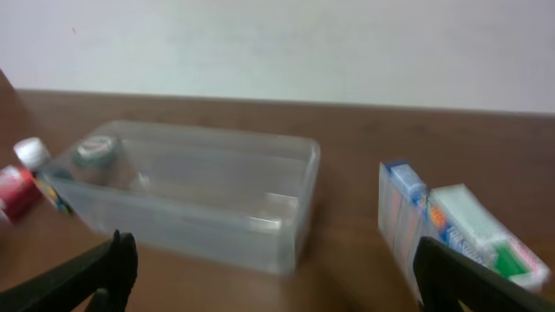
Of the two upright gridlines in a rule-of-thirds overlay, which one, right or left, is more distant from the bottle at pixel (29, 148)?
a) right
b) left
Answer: a
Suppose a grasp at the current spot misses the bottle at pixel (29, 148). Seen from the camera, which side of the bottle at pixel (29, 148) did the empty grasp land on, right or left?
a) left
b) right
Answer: b
